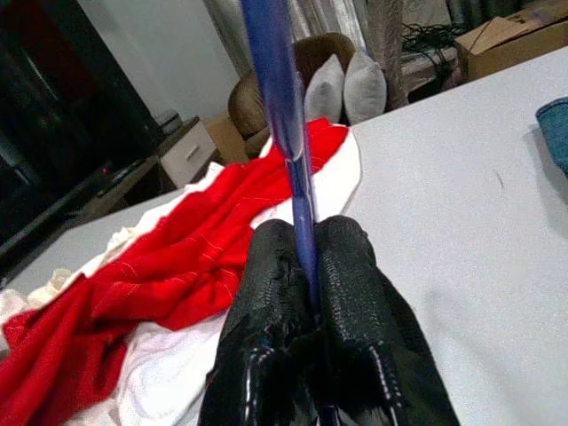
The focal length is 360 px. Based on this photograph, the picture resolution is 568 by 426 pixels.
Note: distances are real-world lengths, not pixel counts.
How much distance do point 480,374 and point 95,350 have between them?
302mm

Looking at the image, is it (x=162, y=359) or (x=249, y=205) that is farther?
(x=249, y=205)

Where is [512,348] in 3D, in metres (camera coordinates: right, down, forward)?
(0.130, 0.079, 0.207)

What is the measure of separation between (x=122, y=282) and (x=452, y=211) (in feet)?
1.025

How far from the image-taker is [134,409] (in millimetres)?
272

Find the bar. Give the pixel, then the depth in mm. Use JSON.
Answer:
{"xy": [288, 161], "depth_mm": 68}

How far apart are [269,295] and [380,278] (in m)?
0.022

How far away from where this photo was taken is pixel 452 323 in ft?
0.770

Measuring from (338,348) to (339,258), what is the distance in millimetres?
19

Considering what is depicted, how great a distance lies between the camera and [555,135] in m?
0.315

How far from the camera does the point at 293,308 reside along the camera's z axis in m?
0.063

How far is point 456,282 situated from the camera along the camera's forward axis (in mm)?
260

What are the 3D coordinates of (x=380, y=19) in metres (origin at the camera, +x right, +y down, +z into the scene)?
(0.298, -0.615, 1.147)

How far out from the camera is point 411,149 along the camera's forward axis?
455mm

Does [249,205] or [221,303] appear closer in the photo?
[221,303]

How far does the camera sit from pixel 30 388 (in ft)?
0.889

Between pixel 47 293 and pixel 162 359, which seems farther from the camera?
pixel 47 293

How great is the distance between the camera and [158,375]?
11.32 inches
